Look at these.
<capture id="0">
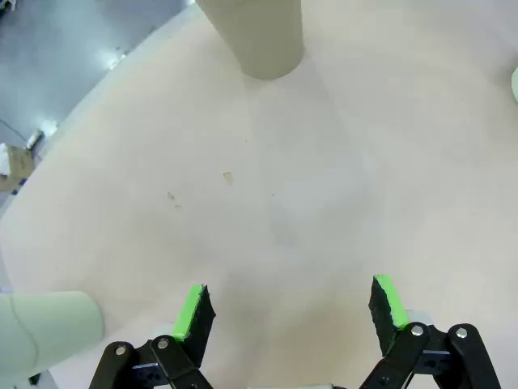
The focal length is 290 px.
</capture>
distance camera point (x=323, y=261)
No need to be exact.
The camera's distance to point (x=323, y=261) comes out to 23 cm.

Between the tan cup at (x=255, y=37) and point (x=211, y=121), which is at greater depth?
Measured from the camera, the farther of the tan cup at (x=255, y=37) and point (x=211, y=121) is point (x=211, y=121).

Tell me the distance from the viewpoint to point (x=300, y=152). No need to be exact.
From the look of it, point (x=300, y=152) is 25 cm from the camera.

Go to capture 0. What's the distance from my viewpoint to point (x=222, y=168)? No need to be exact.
The image puts point (x=222, y=168) at a depth of 26 cm.

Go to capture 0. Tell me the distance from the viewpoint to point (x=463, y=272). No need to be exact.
The distance between the lens and point (x=463, y=272) is 20 cm.

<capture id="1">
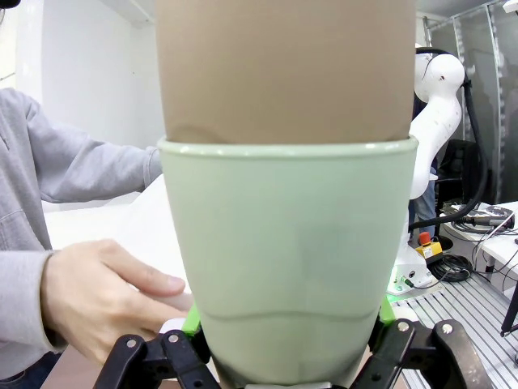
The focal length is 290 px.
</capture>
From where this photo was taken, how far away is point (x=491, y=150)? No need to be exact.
From the lens, point (x=491, y=150) is about 249 cm away.

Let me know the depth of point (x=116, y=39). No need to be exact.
The depth of point (x=116, y=39) is 248 cm.

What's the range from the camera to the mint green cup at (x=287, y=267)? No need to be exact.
The range from the camera to the mint green cup at (x=287, y=267) is 7 cm.

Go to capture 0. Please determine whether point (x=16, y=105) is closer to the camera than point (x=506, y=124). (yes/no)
no

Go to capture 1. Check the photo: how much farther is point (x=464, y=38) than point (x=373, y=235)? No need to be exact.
The extra depth of point (x=464, y=38) over point (x=373, y=235) is 246 cm.

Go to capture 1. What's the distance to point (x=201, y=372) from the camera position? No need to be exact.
Along the camera's viewing axis, point (x=201, y=372) is 8 cm out.

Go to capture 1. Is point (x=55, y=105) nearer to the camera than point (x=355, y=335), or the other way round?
Of point (x=355, y=335) and point (x=55, y=105), the lower depth value goes to point (x=355, y=335).

